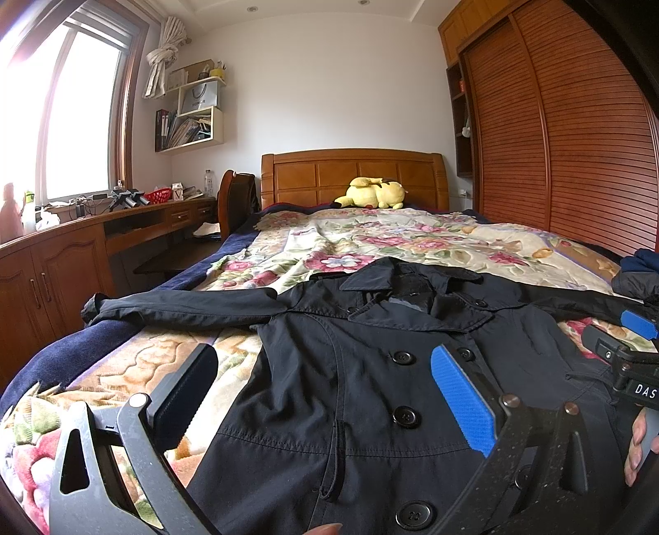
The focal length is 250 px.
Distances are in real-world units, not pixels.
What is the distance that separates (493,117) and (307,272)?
5.226 feet

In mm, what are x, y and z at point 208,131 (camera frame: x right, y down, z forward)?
(-857, -1108, 1549)

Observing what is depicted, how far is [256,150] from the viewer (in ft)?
5.785

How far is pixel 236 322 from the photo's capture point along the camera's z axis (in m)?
0.363

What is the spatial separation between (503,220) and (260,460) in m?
1.694

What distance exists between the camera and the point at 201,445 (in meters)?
0.169

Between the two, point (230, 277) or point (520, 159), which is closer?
point (230, 277)

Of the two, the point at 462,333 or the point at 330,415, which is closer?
the point at 330,415

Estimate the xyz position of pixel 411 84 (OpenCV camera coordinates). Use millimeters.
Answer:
(762, -1646, 1595)

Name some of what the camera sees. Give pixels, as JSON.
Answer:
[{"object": "bed", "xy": [370, 238]}]

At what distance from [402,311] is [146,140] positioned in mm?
2089

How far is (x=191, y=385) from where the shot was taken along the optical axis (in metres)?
0.083

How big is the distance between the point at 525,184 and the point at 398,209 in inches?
33.17

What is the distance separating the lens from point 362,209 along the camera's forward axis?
5.079 feet

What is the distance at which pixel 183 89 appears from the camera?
4.623ft

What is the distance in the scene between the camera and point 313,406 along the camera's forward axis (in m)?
0.211

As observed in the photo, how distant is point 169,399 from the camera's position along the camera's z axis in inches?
2.77

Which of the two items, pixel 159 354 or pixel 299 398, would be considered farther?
pixel 159 354
